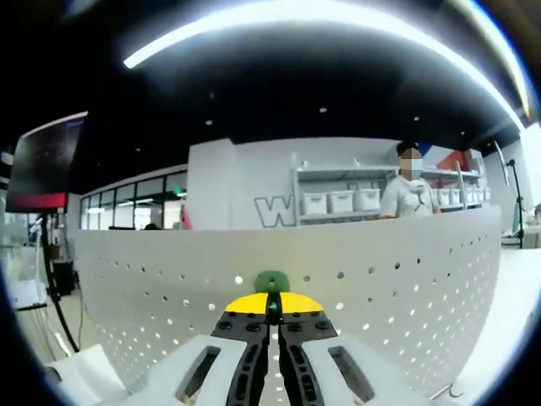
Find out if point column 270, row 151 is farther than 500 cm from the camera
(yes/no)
No.
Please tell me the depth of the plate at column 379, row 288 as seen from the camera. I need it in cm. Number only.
11.6
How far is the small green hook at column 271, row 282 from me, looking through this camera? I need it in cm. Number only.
12.2
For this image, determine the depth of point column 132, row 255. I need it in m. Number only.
0.138
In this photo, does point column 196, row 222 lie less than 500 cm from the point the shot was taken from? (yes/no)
Yes.
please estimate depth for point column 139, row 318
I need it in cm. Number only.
13.1
